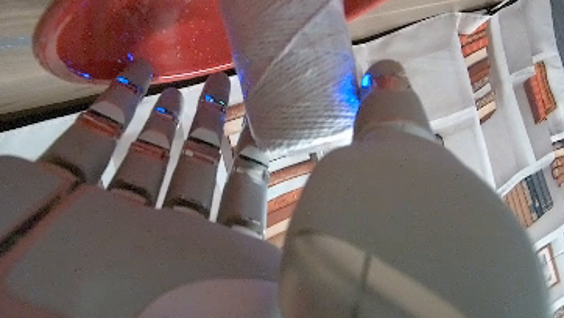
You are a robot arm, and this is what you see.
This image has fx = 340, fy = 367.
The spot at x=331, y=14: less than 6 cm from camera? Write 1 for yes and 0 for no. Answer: 0
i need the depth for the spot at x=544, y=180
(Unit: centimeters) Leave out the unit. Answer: 88.6
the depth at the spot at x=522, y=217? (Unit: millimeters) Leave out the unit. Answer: 839
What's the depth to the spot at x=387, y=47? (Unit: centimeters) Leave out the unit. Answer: 67.5
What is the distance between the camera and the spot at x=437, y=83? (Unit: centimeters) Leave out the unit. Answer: 70.1
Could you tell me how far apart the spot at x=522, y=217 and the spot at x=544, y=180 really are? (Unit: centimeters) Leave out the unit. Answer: 12.1
